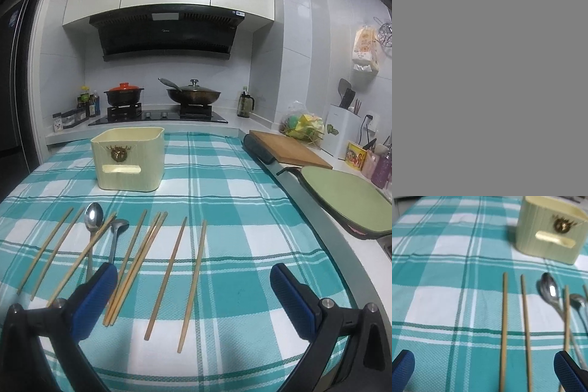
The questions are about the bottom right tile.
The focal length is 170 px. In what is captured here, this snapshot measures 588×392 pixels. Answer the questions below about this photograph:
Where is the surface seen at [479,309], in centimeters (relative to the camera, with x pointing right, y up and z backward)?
(-1.6, -2.4, -25.2)

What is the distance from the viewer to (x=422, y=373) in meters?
0.174

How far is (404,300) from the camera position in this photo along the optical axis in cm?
24.6

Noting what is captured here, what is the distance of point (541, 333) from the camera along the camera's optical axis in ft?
0.774

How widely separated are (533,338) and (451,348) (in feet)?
0.379

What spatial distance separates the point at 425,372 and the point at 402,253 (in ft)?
0.879

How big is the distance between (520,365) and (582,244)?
302 millimetres

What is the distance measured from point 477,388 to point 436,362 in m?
0.059

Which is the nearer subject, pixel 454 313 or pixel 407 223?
pixel 454 313

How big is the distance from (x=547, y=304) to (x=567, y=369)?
0.657 ft

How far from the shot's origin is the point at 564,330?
0.794 feet

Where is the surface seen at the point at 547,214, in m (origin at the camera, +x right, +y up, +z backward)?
(0.117, 0.160, -0.294)

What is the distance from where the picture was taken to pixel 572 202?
28.31 inches

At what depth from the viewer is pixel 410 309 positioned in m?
0.236

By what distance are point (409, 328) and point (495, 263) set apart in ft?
0.678

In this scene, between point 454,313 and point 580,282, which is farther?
point 580,282

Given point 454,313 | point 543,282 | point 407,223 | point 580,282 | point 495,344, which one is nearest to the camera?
point 495,344

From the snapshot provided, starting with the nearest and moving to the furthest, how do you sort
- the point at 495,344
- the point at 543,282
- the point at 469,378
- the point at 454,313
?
1. the point at 469,378
2. the point at 495,344
3. the point at 454,313
4. the point at 543,282

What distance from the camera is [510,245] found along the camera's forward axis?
0.390m

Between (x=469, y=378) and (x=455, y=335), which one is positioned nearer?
(x=469, y=378)

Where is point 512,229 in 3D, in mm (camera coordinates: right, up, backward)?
(66, 190, -458)

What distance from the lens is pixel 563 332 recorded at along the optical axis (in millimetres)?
241

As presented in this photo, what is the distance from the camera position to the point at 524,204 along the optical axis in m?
0.312
